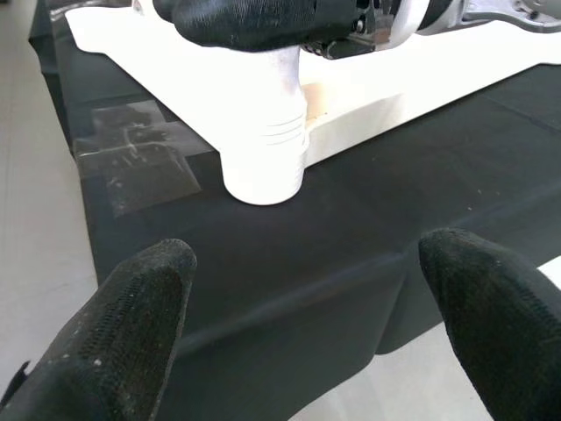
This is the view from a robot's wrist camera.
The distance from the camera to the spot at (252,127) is 7 inches.
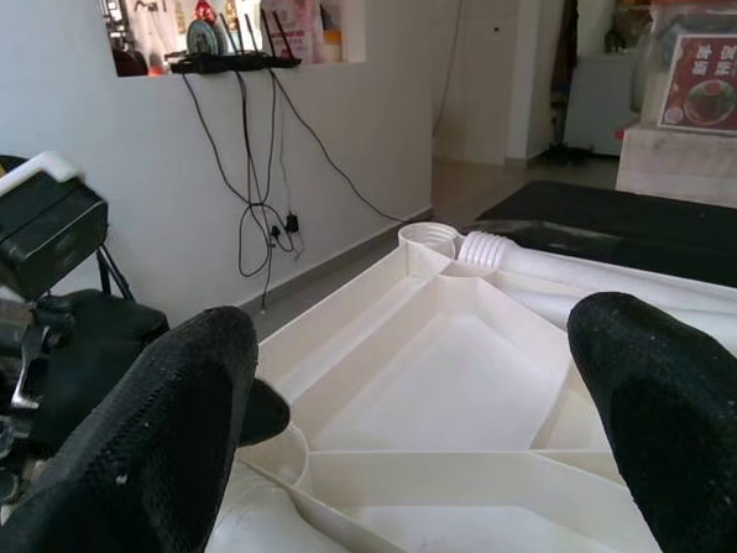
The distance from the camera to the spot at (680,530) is 3 inches.
